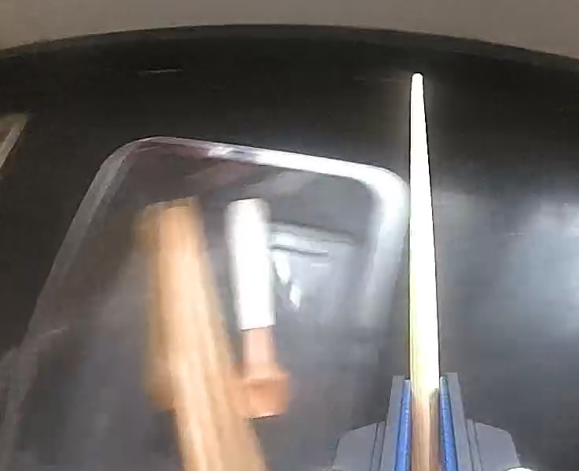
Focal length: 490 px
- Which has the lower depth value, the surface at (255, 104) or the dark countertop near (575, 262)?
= dark countertop near (575, 262)
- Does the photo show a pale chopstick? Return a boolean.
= True
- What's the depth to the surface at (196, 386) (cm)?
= 27.8
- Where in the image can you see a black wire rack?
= Not in view.
